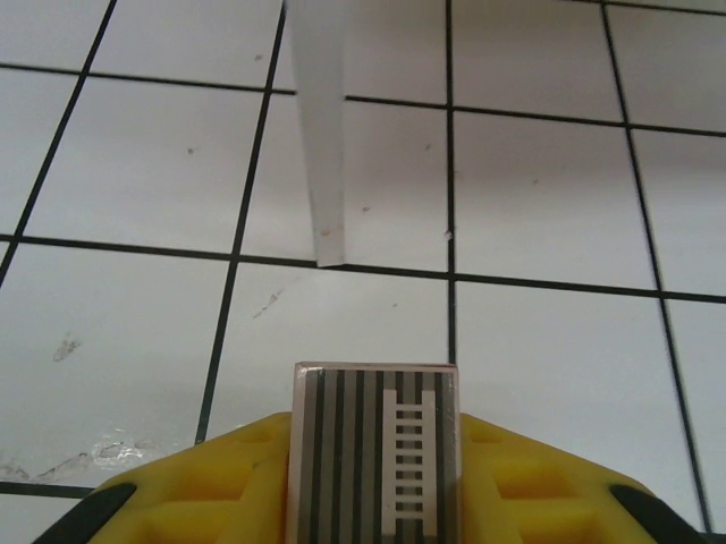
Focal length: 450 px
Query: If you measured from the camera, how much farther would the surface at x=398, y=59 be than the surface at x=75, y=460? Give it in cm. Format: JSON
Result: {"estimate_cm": 8.8}
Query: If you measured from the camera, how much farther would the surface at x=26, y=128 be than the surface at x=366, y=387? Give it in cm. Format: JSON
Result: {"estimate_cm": 15.3}
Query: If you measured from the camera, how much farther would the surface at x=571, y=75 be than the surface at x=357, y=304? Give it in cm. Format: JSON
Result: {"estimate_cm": 6.0}
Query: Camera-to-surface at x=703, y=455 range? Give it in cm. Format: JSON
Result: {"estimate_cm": 18.3}
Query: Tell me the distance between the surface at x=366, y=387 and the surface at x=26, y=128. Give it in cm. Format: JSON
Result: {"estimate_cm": 24.7}
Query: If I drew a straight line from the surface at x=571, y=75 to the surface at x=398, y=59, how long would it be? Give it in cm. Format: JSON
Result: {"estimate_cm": 10.1}
